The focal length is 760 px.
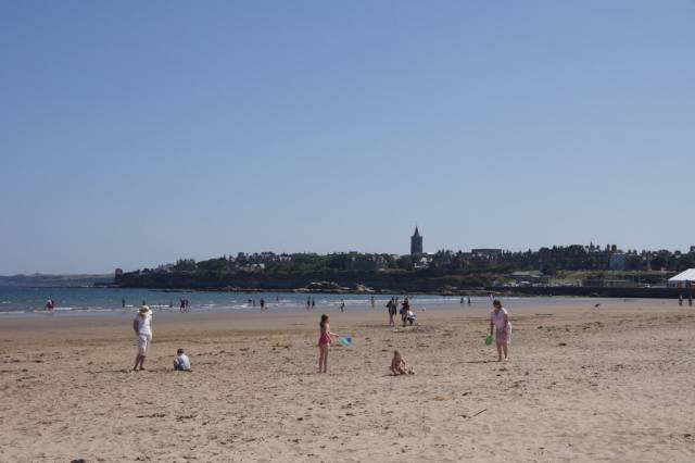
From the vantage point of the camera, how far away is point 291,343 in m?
22.6

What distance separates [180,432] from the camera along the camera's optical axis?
9180mm

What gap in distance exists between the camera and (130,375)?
48.2 feet

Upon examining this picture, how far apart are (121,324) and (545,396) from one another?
34.4 meters

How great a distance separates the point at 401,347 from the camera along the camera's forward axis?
20109 mm

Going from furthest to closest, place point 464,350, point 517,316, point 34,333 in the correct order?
point 517,316, point 34,333, point 464,350

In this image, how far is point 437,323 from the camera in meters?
37.8

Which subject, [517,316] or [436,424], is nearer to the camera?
[436,424]

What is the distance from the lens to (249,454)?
8.00 metres

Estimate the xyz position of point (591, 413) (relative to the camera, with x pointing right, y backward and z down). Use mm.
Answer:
(3005, -9422, 2242)

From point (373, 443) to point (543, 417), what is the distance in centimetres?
232

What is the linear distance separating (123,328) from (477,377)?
89.3ft

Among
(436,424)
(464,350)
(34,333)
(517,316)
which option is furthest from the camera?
(517,316)

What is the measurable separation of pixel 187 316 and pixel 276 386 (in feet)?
135

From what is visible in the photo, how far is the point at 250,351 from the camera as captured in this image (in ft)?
65.5

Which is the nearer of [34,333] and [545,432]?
[545,432]

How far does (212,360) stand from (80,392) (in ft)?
18.0

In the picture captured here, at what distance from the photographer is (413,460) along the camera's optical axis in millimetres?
7586

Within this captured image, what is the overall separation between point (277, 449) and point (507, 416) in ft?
9.75

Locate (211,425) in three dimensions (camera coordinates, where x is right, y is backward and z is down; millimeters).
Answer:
(-1694, -9500, 2409)

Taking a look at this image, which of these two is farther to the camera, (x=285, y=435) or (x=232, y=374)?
(x=232, y=374)

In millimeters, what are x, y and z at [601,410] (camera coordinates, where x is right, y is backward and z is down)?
(3185, -9602, 2244)

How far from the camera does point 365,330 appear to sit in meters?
30.6
